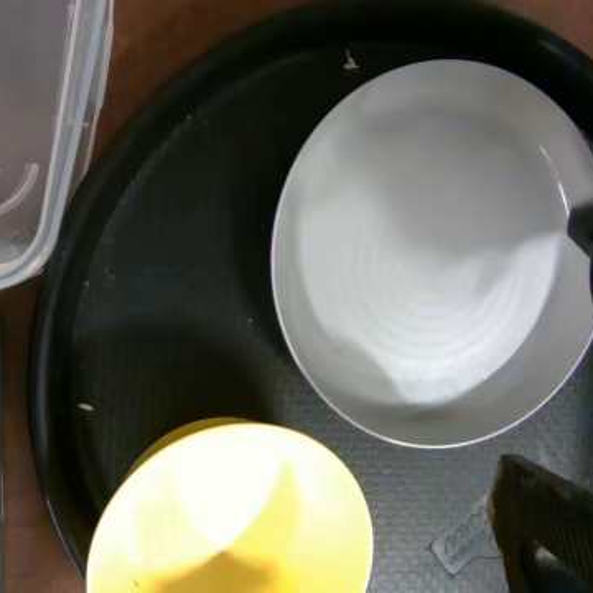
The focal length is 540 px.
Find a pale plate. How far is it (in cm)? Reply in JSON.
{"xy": [429, 266], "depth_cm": 27.8}
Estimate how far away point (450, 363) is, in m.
0.285
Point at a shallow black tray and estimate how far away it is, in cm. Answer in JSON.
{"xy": [158, 343], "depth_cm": 25.2}
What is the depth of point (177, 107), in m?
0.237
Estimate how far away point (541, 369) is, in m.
0.285
